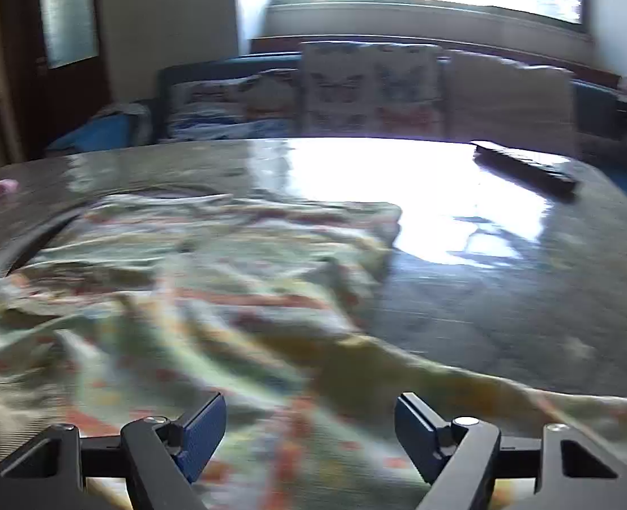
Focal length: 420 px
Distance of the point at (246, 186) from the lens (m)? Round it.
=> roughly 0.47 m
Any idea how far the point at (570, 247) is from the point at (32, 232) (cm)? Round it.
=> roughly 58 cm
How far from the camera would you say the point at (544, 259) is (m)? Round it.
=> roughly 0.32 m
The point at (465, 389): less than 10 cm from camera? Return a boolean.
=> false
